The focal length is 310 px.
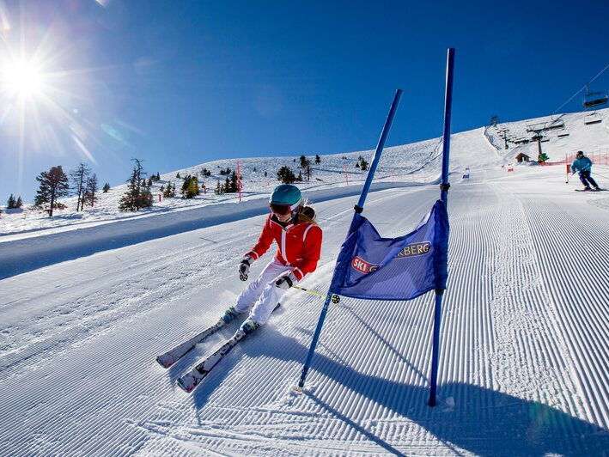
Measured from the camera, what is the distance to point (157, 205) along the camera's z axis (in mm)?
21421

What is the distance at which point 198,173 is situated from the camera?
59.9 m

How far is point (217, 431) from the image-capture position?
6.21 feet

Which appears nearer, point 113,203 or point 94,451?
point 94,451

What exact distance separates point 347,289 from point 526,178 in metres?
33.0

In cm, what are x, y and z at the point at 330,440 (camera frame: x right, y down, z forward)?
(14, 123, 183)

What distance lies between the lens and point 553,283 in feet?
11.6

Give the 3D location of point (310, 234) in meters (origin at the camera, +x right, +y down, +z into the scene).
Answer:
(0.04, 0.06, 3.24)

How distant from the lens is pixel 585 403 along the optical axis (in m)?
1.90

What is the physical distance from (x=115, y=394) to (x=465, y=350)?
267cm

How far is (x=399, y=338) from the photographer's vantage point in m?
2.83

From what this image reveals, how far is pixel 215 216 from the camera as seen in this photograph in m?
10.1

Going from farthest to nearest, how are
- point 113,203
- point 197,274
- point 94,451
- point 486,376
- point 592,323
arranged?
1. point 113,203
2. point 197,274
3. point 592,323
4. point 486,376
5. point 94,451

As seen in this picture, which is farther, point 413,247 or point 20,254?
point 20,254

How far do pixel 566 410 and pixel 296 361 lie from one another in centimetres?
165

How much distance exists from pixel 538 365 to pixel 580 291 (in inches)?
59.8

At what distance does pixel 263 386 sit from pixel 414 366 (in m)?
1.14

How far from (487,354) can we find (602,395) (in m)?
0.61

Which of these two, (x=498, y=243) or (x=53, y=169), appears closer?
(x=498, y=243)

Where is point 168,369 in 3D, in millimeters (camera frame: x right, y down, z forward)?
(-1154, 1192, 2487)

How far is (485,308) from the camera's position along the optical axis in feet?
10.4

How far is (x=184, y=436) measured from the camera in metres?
1.84

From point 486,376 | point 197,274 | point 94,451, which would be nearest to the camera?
point 94,451
